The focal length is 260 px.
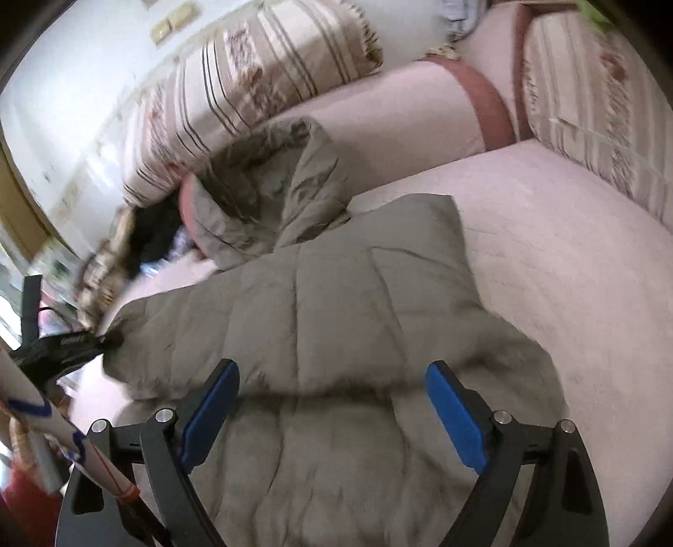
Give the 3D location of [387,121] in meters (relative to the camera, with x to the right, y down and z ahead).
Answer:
(0.101, -0.312, 0.400)

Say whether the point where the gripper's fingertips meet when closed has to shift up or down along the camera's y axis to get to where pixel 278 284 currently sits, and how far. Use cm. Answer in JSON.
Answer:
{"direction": "up", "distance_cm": 4.1}

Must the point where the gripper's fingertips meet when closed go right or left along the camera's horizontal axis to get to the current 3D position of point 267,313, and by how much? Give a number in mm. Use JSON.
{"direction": "left", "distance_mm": 50}

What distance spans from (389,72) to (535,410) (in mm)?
573

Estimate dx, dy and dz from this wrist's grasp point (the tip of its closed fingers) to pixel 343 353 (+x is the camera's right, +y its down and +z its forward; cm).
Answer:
(0.6, 0.3, 2.9)

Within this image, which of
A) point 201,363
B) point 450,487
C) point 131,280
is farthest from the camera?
point 131,280

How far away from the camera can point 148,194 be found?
1.780 feet

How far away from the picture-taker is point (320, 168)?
0.33 m

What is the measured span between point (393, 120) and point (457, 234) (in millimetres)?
348

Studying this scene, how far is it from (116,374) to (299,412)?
252mm

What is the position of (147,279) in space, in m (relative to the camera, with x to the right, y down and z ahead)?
(-0.501, -0.028, 0.574)

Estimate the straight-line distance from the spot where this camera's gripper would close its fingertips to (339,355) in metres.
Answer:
0.03

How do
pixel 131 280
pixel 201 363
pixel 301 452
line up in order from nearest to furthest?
1. pixel 301 452
2. pixel 201 363
3. pixel 131 280

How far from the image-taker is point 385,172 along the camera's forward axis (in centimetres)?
45.0

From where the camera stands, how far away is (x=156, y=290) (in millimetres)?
499

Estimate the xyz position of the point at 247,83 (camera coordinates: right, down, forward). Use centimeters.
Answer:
(-17.6, -42.4, 38.7)

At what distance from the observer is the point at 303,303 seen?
183 millimetres

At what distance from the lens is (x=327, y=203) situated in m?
0.33

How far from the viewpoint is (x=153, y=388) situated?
20.9cm

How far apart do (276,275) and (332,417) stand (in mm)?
120

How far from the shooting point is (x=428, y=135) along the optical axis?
402mm

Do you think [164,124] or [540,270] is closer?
[540,270]

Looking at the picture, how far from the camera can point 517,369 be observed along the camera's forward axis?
12.4 cm

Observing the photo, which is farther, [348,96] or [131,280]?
[131,280]

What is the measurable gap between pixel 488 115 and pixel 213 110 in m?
0.58

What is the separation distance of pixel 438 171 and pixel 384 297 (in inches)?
12.87
